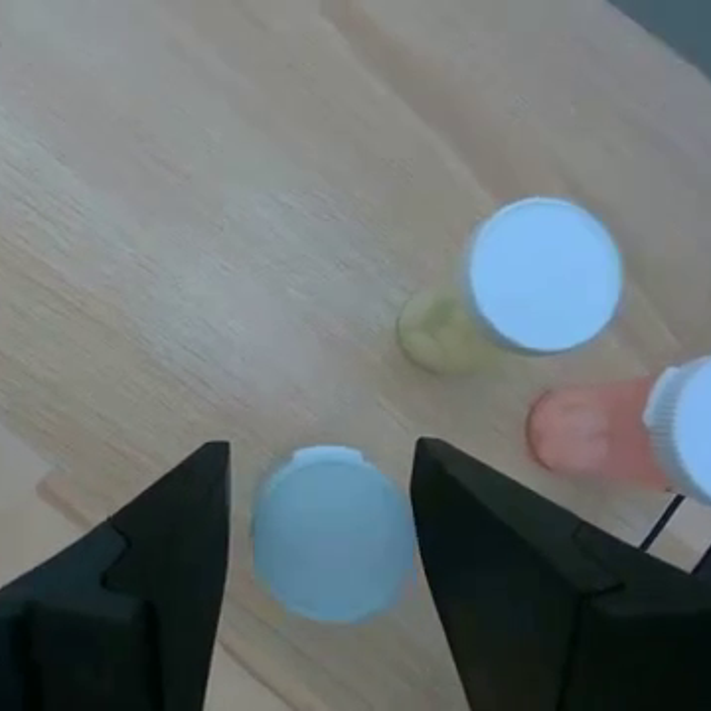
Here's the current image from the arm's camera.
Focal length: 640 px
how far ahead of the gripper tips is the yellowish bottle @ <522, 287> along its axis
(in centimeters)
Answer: Roughly 0.7 centimeters.
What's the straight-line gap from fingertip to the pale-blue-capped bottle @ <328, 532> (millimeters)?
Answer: Roughly 13 millimeters.
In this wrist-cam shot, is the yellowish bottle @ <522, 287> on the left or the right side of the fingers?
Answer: Right.
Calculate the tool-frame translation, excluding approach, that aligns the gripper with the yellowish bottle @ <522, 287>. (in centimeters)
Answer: 3.2 centimeters right, 3.0 centimeters up.
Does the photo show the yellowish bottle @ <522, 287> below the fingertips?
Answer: No.
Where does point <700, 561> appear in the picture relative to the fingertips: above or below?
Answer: Below.
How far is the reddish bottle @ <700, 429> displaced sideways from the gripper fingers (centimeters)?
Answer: 6.2 centimeters right.
